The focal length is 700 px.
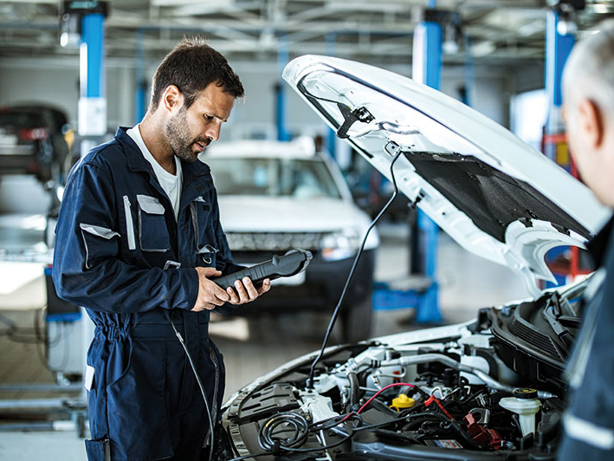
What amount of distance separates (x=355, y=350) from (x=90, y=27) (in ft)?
11.1

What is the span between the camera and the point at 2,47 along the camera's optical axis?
58.2ft

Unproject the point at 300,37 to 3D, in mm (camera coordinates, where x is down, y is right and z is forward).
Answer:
(-4160, -129, 15072)

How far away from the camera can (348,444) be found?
5.68 feet

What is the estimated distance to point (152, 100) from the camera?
81.1 inches

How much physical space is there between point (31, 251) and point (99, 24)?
1832 mm

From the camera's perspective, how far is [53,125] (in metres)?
12.5

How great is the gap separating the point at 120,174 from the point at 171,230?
0.22 meters

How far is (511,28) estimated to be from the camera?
46.2ft

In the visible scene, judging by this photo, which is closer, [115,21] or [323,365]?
[323,365]

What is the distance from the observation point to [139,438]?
1.88 meters

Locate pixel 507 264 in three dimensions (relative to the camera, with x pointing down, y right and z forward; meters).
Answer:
(0.13, 0.75, 2.59)

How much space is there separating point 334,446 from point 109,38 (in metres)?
15.7

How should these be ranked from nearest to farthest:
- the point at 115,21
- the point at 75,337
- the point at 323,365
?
the point at 323,365
the point at 75,337
the point at 115,21

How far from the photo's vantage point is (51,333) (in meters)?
4.50

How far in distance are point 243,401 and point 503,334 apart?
85cm

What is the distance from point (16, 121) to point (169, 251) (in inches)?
439

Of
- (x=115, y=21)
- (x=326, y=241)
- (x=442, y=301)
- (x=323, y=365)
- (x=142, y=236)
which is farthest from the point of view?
(x=115, y=21)

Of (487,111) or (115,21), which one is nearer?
(115,21)

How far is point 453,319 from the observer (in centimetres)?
676

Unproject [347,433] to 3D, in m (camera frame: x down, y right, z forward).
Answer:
(0.51, 0.10, 1.76)

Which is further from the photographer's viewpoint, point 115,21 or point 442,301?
point 115,21

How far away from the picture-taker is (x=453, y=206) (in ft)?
7.84
